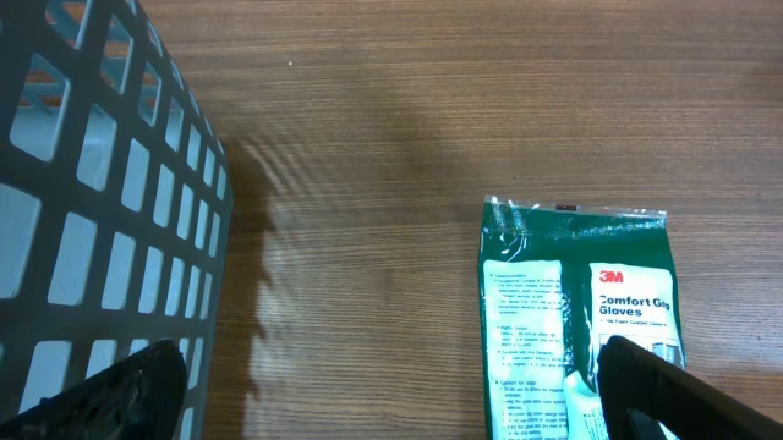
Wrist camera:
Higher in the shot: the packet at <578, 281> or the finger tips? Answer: the packet at <578, 281>
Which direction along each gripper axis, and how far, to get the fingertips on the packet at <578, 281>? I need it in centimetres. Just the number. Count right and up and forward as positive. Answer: [12.5, -8.2, 15.1]
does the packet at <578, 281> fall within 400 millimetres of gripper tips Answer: yes
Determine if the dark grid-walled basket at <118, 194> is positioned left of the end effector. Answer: yes
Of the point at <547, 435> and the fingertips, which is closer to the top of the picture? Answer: the fingertips
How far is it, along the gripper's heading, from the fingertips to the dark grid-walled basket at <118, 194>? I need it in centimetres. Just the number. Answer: 6.0
